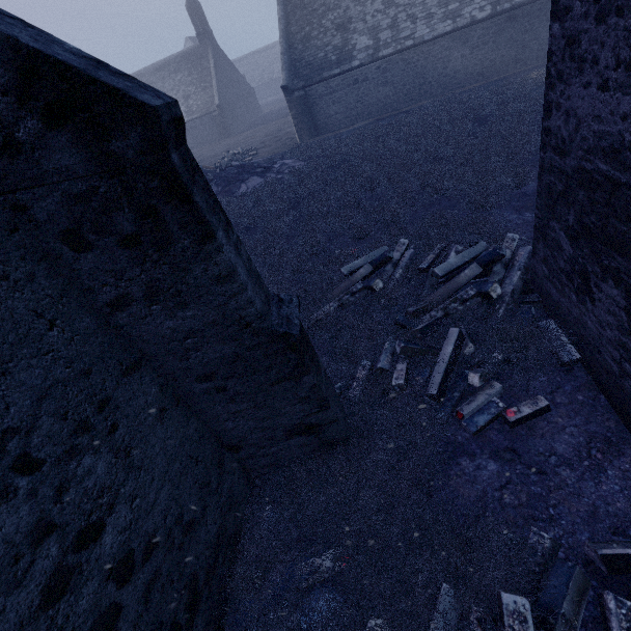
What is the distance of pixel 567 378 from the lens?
4.13m

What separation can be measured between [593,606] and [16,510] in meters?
4.15

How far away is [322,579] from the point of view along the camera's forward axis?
3325 millimetres

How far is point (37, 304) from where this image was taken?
2.11 meters

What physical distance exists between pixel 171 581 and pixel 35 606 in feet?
3.59

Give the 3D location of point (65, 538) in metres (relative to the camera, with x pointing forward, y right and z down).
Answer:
(2.06, -1.51, 1.35)

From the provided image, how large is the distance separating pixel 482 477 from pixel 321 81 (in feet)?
73.7

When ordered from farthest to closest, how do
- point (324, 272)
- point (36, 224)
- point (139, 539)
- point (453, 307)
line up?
point (324, 272), point (453, 307), point (139, 539), point (36, 224)

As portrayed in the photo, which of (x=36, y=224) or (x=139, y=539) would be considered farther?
(x=139, y=539)

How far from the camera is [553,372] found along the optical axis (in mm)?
4248

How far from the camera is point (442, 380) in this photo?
431 centimetres

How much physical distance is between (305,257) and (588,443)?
6.68 meters

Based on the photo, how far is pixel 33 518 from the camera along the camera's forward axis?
1925mm

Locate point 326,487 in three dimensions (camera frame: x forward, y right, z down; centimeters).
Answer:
(368, 13, 189)

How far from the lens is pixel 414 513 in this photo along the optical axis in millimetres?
3324

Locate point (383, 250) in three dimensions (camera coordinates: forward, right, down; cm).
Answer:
(721, 150, -142)

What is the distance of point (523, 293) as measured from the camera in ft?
17.5

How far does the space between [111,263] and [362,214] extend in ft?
25.5

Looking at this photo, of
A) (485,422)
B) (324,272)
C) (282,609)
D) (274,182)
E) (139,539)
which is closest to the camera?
(139,539)

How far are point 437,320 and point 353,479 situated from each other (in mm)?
2628

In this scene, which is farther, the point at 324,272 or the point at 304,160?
the point at 304,160

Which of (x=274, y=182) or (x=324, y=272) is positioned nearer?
(x=324, y=272)

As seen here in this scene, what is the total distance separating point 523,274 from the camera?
5.20 metres
